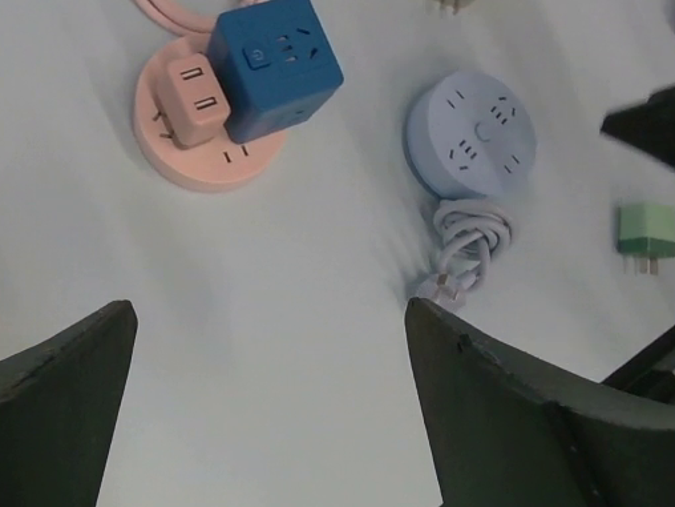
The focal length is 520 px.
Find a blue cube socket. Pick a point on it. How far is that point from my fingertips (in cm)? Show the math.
Where the fingertips would meet: pixel (267, 313), depth ≈ 14.9 cm
Blue cube socket: pixel (271, 55), depth ≈ 28.3 cm
Forward = object depth − fingertip depth = 28.3 − 14.9 = 13.4 cm
Right of the fingertips ≈ 0.0 cm
Down from the fingertips ≈ -12.5 cm
Total distance = √(forward² + right² + down²) = √(13.4² + 0.0² + (-12.5)²) = 18.3 cm
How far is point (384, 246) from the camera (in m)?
0.389
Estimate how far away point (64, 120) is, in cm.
33.0
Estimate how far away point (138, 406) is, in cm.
32.6
